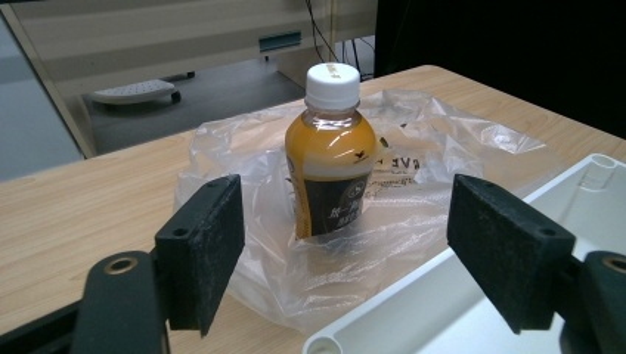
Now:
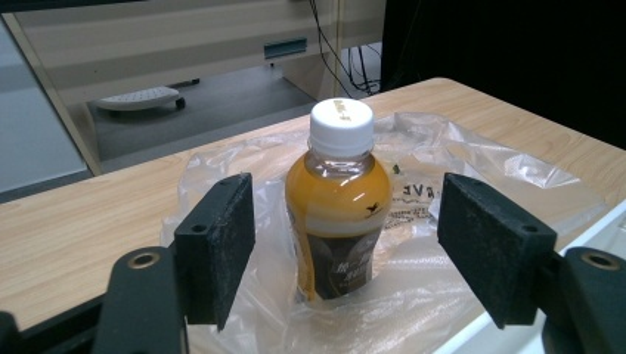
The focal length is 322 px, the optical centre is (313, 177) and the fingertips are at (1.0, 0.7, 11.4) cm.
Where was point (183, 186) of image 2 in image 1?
[194, 149]
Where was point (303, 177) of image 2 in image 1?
[300, 130]
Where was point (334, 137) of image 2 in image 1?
[326, 92]
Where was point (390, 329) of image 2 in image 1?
[374, 252]
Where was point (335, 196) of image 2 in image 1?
[328, 145]
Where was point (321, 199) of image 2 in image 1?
[316, 149]
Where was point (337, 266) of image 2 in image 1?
[330, 210]
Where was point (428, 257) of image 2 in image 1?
[408, 197]
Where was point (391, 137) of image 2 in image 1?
[380, 112]
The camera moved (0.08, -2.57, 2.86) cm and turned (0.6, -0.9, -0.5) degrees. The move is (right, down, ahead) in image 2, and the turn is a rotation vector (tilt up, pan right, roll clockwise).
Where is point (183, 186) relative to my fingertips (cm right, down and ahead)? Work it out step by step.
In image 1: (194, 149)
Lens distortion: small
Corrected for the turn = (194, 149) rotated by (-0.6, 0.9, 0.5) degrees = (200, 152)
Parallax in y = 152 - 186 = -34 px
Pixels from centre = 152 - 177 = -25 px
Depth = (focal length * move down - pixels from centre * move ahead) / parallax = (322 * (-2.57) - (-25) * 2.86) / (-34) = (-827.54 - (-71.5)) / (-34) = -756.04 / (-34) = 22.2 cm
Right of the camera = (x - centre x) * depth / focal length = (183 - 313) * 22.2 / 322 = -9.0 cm
Down from the camera = (y - centre y) * depth / focal length = (186 - 177) * 22.2 / 322 = 0.6 cm
From the fingertips = (right, down, depth) - fingertips = (-9.0, 0.6, 22.2) - (1.0, 0.7, 11.4) = (-10.0, -0.1, 10.8) cm
Between the fingers? no
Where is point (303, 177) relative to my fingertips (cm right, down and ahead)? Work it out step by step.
In image 1: (300, 130)
Lens distortion: small
Corrected for the turn = (300, 130) rotated by (-0.6, 0.9, 0.5) degrees = (305, 133)
Parallax in y = 133 - 177 = -44 px
Pixels from centre = 133 - 177 = -44 px
Depth = (focal length * move down - pixels from centre * move ahead) / parallax = (322 * (-2.57) - (-44) * 2.86) / (-44) = (-827.54 - (-125.84)) / (-44) = -701.7 / (-44) = 15.9 cm
Right of the camera = (x - centre x) * depth / focal length = (303 - 313) * 15.9 / 322 = -0.5 cm
Down from the camera = (y - centre y) * depth / focal length = (177 - 177) * 15.9 / 322 = 0.0 cm
From the fingertips = (right, down, depth) - fingertips = (-0.5, 0.0, 15.9) - (1.0, 0.7, 11.4) = (-1.5, -0.7, 4.5) cm
Between the fingers? no
